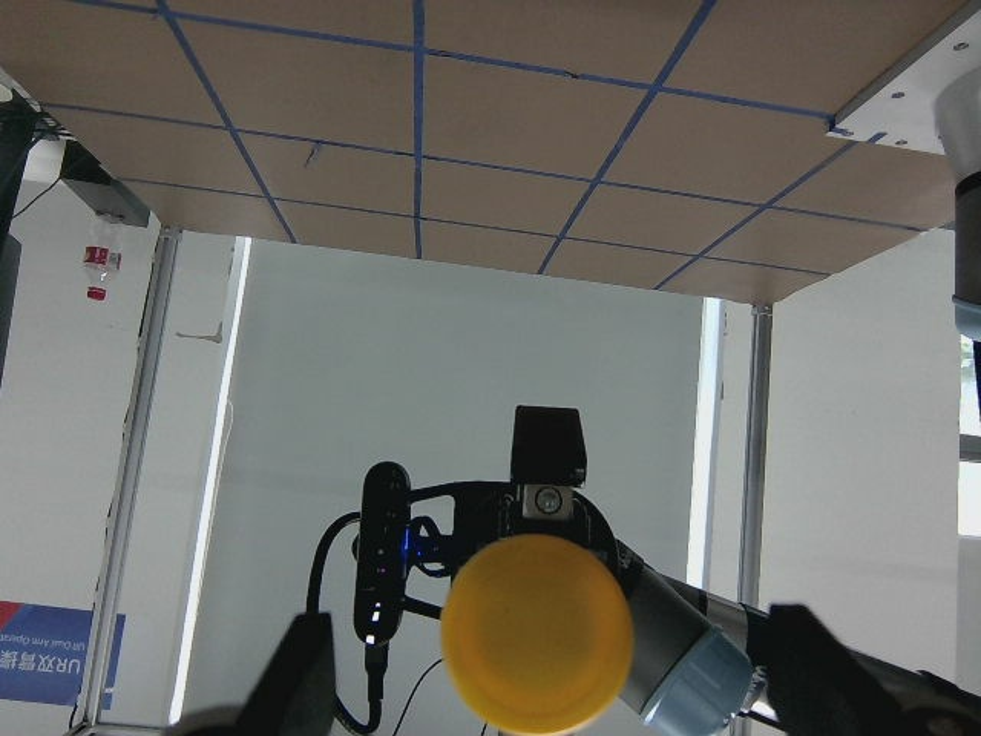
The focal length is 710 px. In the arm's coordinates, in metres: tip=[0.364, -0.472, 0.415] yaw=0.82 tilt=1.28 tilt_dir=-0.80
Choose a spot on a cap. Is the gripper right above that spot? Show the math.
Cap: at (537, 629)
Spot straight below the gripper: above the image
Gap right in the image ≈ 0.001 m
Gap up in the image ≈ -0.033 m
Image right, in the arm's axes = (cos(yaw), sin(yaw)) = (cos(0.82), sin(0.82)) = (0.682, 0.731)
Image up, in the arm's axes = (-sin(yaw), cos(yaw)) = (-0.731, 0.682)
Move = gap right × image right + gap up × image up = 0.001 × (0.682, 0.731) + (-0.033) × (-0.731, 0.682) = (0.025, -0.022) m
New position = tip + move = (0.364, -0.472) + (0.025, -0.022) = (0.389, -0.494) m
Distance to move = √(0.025² + (-0.022)²) = 0.033 m
Lined up (within 0.02 m)? 0.033 ≥ 0.02, so no
